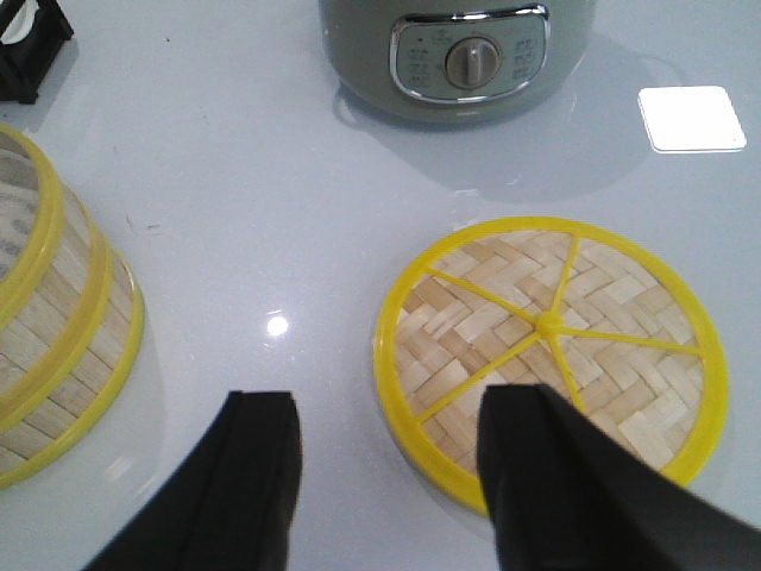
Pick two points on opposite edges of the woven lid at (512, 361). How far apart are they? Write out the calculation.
Physical size ≈ 21.8 cm
Edge pixels: (377, 381), (715, 333)
Size in pixels = √((715 − 377)² + (381 − 333)²) = 341 px
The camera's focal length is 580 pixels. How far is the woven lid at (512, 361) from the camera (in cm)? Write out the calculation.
Depth = focal length × physical size ÷ size in pixels = 580 × 21.8 ÷ 341 = 37.1 cm
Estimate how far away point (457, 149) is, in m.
0.515
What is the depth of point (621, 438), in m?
0.335
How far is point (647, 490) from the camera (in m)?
0.074
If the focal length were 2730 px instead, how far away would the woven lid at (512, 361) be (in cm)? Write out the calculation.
Depth = focal length × physical size ÷ size in pixels = 2730 × 21.8 ÷ 341 = 174.5 cm
